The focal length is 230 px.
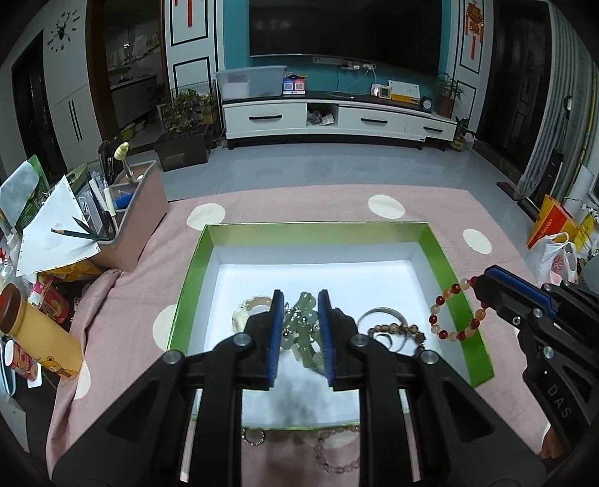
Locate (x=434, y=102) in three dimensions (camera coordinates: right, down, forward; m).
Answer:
(1.335, -1.337, 1.696)

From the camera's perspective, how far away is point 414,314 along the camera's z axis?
24.7 cm

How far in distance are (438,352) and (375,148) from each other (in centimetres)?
180.9

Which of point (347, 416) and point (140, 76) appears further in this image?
point (140, 76)

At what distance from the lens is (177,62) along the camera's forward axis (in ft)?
4.13

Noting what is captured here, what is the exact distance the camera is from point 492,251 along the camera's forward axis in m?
0.32

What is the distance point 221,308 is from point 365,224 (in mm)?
196

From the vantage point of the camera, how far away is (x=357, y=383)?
0.215 ft

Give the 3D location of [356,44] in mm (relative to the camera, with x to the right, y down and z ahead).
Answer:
(461, -1543, 1320)

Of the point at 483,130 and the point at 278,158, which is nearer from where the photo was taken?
the point at 278,158

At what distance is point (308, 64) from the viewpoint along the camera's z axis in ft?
4.86

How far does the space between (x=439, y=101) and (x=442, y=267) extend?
2.29m

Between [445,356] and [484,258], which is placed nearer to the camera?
[445,356]

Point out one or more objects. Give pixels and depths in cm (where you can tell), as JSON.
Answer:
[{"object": "pale pink bead bracelet", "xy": [336, 451]}, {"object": "green box", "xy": [459, 299], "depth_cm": 19.0}, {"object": "pink dotted cloth", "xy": [124, 329], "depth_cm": 21.7}, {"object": "small ring", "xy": [253, 436]}]

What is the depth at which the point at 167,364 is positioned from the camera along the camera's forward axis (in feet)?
0.20

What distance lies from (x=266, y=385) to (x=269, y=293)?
0.21 m

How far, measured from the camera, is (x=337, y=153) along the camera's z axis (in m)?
1.61

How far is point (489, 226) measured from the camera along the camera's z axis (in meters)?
0.38
